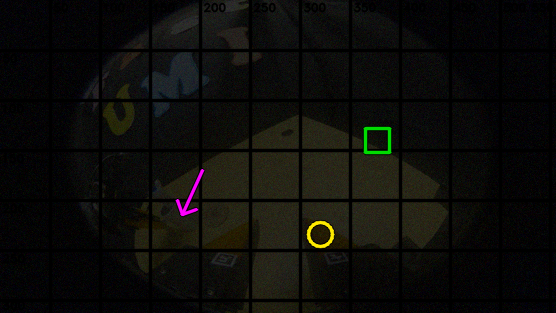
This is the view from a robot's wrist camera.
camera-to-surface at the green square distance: 525 millimeters.
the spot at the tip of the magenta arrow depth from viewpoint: 280 millimeters.
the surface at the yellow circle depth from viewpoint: 104 millimeters.
